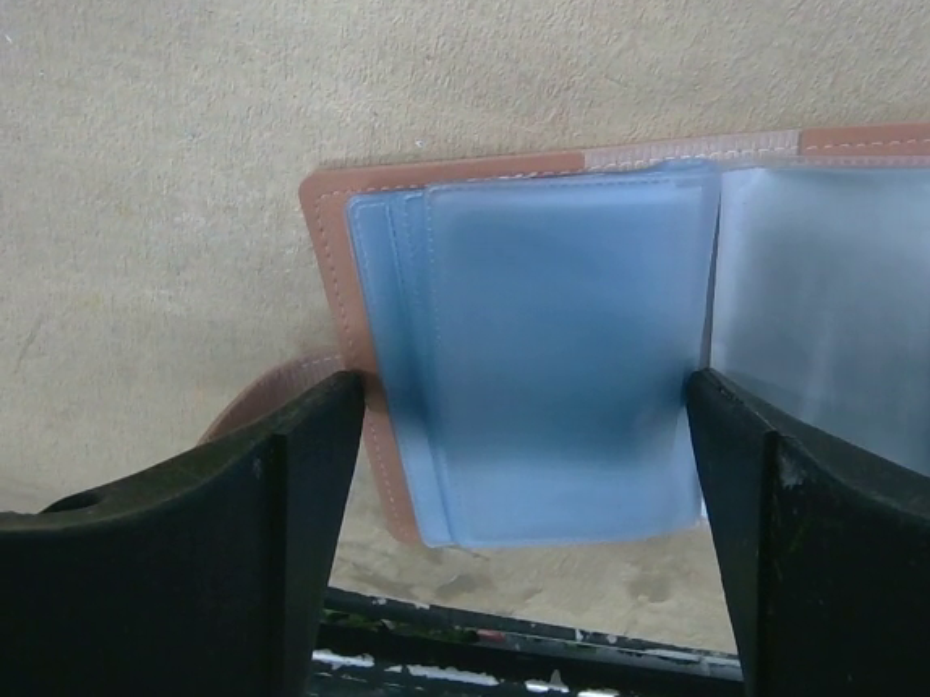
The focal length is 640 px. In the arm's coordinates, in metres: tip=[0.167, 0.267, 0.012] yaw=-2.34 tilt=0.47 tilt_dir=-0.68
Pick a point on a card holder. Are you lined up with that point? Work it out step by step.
Card holder: pixel (535, 307)
Where the gripper would land: (524, 384)
Offset right in the picture ≈ 0.003 m
Offset up in the picture ≈ 0.021 m
Picture right, in the arm's axes = (cos(yaw), sin(yaw)) = (cos(-2.34), sin(-2.34)) = (-0.696, -0.718)
Picture up, in the arm's axes = (-sin(yaw), cos(yaw)) = (0.718, -0.696)
Move = offset right × picture right + offset up × picture up = 0.003 × (-0.696, -0.718) + 0.021 × (0.718, -0.696) = (0.013, -0.017) m
New position = tip + move = (0.167, 0.267) + (0.013, -0.017) = (0.180, 0.250) m
Length of the move = √(0.013² + (-0.017)²) = 0.021 m
Lined up (within 0.02 m)? 0.021 ≥ 0.02, so no
